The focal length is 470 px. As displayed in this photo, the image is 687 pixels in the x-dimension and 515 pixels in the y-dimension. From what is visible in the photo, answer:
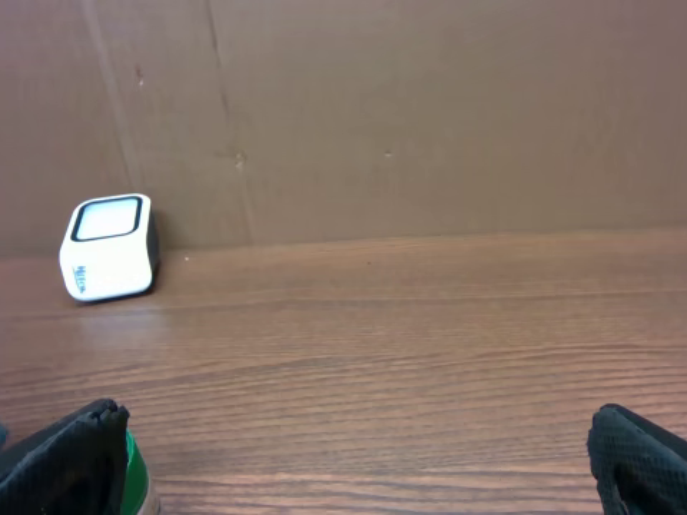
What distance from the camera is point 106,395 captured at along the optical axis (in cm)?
39.4

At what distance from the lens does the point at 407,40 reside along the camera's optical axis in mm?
527

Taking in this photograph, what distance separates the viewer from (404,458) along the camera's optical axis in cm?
30.7

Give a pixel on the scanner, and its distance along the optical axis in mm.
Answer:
(108, 246), 522 mm

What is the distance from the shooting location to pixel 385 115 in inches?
22.27

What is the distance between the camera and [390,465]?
303mm

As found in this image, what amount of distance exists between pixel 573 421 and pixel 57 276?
61.3 centimetres

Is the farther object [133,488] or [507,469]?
[507,469]

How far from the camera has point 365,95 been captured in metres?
0.557

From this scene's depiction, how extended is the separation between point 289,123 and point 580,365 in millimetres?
420

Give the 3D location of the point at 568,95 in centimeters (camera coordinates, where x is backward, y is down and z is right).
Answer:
(-53.9, -19.5, 27.0)

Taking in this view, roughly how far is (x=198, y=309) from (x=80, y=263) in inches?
5.40

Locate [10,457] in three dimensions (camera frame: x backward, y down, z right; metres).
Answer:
(-0.069, 0.029, -0.048)

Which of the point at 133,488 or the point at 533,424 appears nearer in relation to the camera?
the point at 133,488

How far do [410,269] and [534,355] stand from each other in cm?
19.3

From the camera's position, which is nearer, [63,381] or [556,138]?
[63,381]

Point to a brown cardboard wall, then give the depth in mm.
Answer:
(488, 116), 558 mm

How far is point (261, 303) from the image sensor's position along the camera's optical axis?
0.504m

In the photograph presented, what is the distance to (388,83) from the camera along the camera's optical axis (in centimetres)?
54.9
